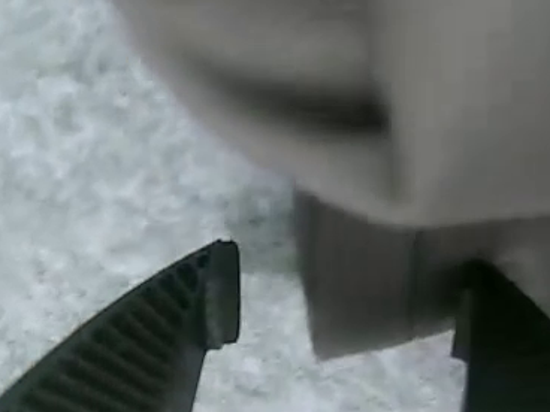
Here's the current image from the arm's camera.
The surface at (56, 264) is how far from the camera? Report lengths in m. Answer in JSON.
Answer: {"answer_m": 0.135}
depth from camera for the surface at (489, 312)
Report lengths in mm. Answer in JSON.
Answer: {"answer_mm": 109}
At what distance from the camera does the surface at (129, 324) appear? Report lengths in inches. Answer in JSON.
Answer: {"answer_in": 4.2}
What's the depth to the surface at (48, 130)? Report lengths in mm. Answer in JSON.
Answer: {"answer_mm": 114}
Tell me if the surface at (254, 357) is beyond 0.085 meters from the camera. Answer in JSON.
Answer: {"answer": true}
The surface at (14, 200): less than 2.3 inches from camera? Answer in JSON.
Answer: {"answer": false}
